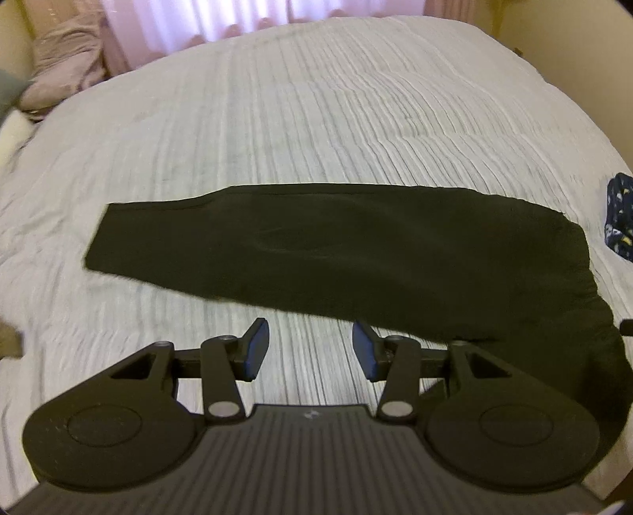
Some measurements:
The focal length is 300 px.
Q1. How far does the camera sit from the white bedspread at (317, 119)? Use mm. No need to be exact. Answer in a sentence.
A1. The camera is separated from the white bedspread at (317, 119) by 495 mm.

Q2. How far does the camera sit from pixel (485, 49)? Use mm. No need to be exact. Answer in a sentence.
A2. The camera is separated from pixel (485, 49) by 681 mm.

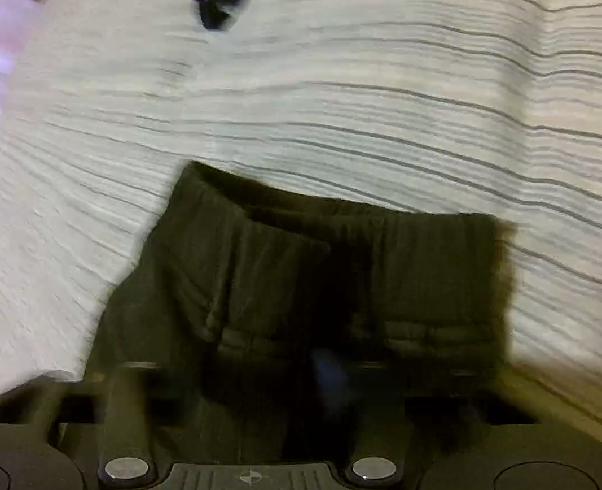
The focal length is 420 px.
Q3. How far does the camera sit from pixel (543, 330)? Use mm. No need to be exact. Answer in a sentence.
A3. The camera is separated from pixel (543, 330) by 143 mm.

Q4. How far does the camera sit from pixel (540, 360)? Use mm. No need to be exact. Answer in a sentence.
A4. The camera is separated from pixel (540, 360) by 141 mm.

